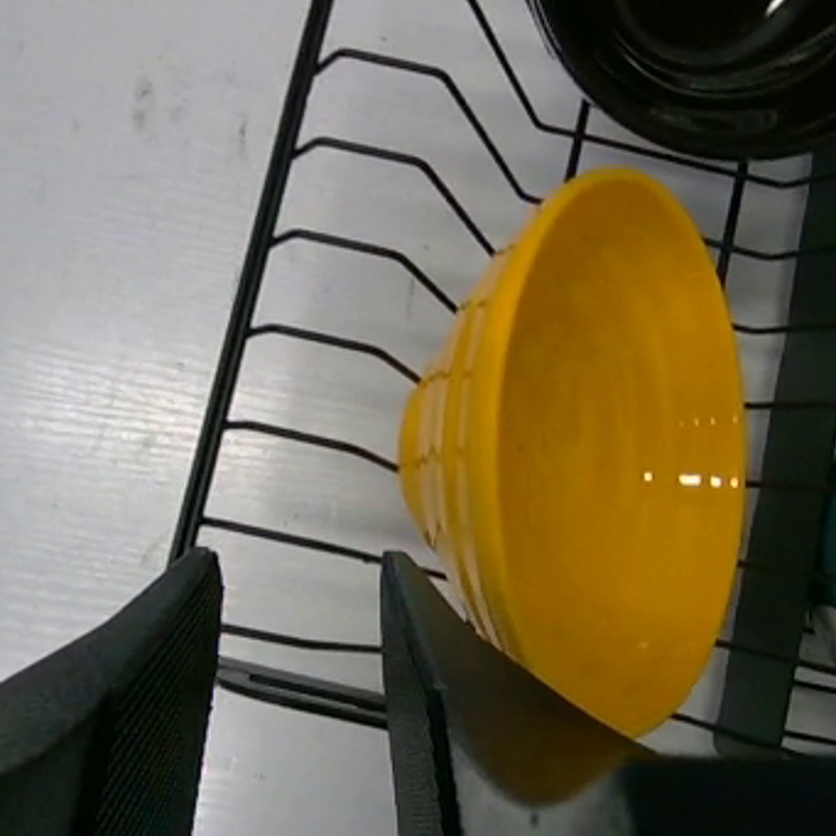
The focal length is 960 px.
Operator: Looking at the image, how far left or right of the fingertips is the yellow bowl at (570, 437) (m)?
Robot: 0.062 meters right
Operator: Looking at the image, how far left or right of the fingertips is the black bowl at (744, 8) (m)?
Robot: 0.118 meters right
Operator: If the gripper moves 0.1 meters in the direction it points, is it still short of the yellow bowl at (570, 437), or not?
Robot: no
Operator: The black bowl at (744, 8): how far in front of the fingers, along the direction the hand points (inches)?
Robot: roughly 7.3 inches
